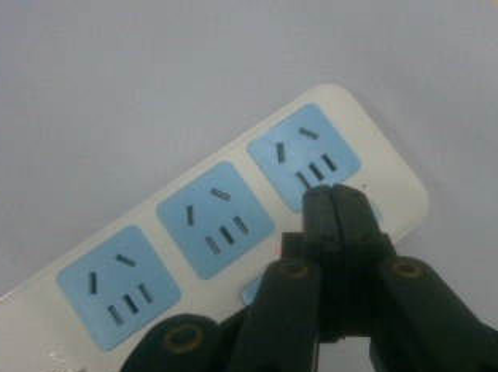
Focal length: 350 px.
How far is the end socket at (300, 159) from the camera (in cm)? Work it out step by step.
Physical size ~ 3.4 cm
Edge pixels: (269, 182), (337, 132)
Size in the image = sqrt((337 - 269)**2 + (182 - 132)**2) = 84 px
Distance from the camera = focal length * physical size / size in the image = 350 * 3.4 / 84 = 14.2 cm
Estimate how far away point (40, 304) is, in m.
0.124
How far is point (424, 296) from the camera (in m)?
0.063
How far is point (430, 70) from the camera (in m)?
0.181
